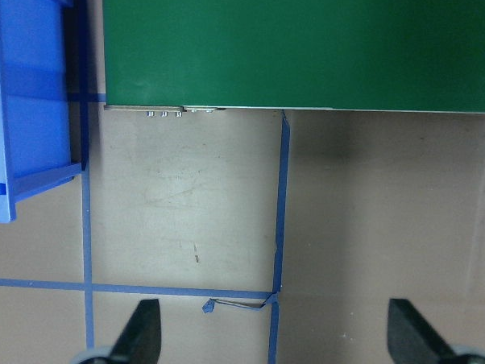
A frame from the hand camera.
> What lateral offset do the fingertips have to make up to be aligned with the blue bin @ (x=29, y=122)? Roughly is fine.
The left/right gap between the gripper fingers and the blue bin measures 23 centimetres to the left.
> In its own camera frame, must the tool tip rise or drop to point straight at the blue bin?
Aiming the end effector at the blue bin requires, in the camera image, a move up.
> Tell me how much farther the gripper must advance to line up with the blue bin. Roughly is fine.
Moving straight along its axis, the tool tip reaches the level of the blue bin after 21 centimetres.
